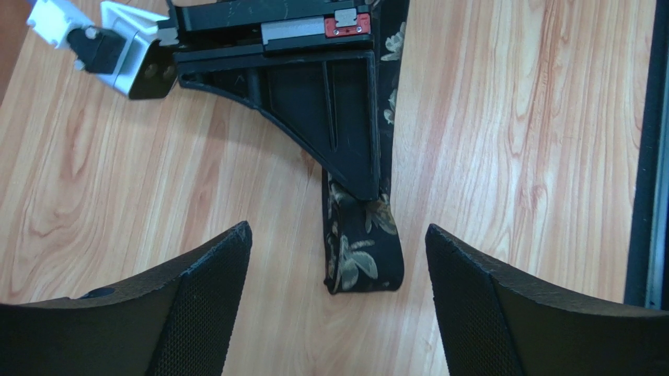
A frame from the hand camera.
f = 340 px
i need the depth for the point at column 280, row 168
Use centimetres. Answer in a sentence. The distance from the camera to the point at column 280, row 168 is 22.0 cm.
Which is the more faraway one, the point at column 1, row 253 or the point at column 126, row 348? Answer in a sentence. In terms of distance to the camera, between the point at column 1, row 253 and the point at column 126, row 348 the larger belongs to the point at column 1, row 253.
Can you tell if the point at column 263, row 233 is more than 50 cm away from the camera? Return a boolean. False
